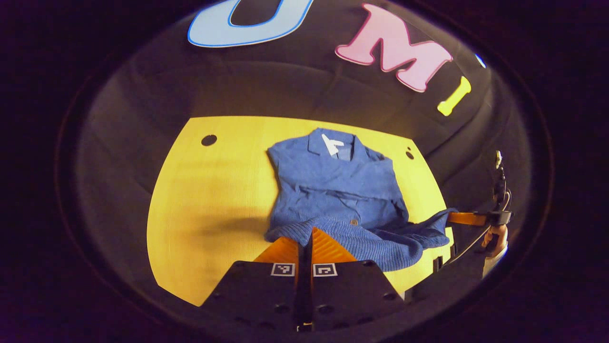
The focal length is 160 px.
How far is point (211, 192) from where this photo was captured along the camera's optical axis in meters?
0.341

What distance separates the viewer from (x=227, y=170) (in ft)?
1.260

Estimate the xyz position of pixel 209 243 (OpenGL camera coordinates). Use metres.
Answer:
(-0.217, -0.176, -0.262)

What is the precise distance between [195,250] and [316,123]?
24.36 inches

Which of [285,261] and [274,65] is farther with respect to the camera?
[274,65]

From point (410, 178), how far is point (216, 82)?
0.805m

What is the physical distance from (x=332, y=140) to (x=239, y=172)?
335 millimetres

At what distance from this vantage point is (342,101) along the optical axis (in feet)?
1.515

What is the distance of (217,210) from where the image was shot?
318 mm

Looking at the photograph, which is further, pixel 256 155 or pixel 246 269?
pixel 256 155

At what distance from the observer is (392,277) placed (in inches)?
11.03

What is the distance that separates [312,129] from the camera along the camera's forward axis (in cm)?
54.9

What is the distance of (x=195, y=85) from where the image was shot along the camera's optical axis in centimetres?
29.9

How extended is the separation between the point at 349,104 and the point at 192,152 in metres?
0.568

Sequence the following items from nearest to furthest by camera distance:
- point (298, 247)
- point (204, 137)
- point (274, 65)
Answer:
point (298, 247), point (274, 65), point (204, 137)

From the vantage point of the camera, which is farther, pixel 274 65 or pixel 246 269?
pixel 274 65

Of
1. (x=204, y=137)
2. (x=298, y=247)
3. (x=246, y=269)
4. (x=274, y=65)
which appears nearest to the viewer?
(x=246, y=269)

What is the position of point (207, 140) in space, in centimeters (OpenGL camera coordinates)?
(-33.2, 13.2, -42.5)

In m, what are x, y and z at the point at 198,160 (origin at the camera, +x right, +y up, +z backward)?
(-0.329, 0.049, -0.382)

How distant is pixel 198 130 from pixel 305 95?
16.04 inches

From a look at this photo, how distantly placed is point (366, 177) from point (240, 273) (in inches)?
18.05

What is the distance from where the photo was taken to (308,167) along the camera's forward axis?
43.4 centimetres

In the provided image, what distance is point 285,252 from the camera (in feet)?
0.336
